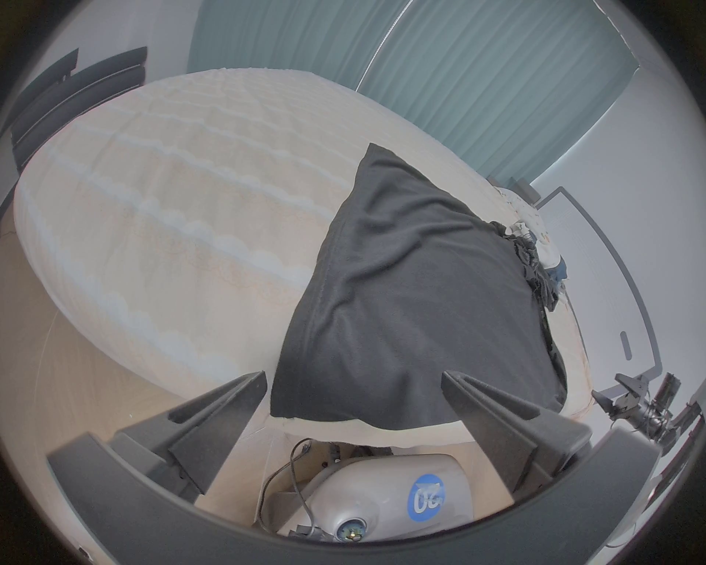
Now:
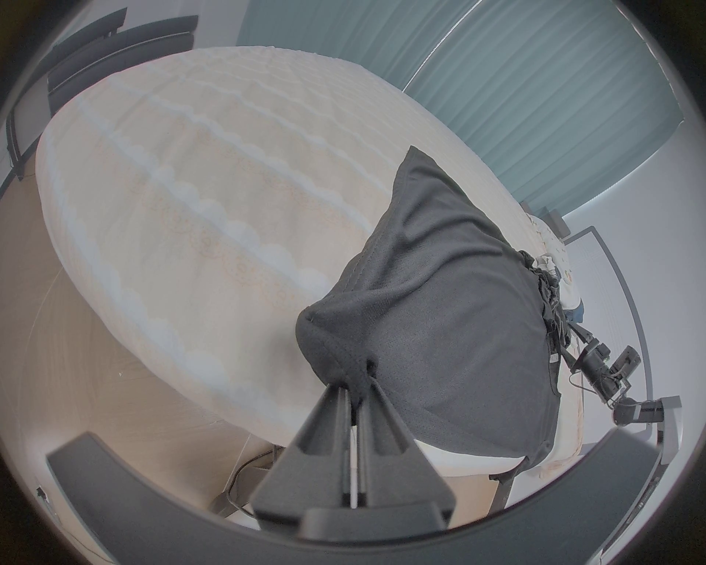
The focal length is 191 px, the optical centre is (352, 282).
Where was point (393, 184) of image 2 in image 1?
[355, 179]
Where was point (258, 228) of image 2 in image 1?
[244, 239]
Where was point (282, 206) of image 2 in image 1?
[262, 216]
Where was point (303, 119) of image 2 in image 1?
[265, 135]
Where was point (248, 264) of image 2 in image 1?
[241, 270]
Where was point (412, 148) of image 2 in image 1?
[371, 145]
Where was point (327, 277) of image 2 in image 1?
[311, 270]
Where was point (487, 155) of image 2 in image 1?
[447, 138]
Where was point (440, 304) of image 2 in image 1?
[418, 278]
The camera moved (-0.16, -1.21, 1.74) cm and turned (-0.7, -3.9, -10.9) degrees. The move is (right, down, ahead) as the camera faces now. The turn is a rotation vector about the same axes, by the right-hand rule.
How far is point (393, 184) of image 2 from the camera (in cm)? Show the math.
Match in image 1: (355, 179)
Lens distortion: too large to triangulate
Depth by eye ≈ 21.3 cm
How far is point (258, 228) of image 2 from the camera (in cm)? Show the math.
Match in image 1: (244, 239)
Lens distortion: too large to triangulate
Depth by eye ≈ 11.6 cm
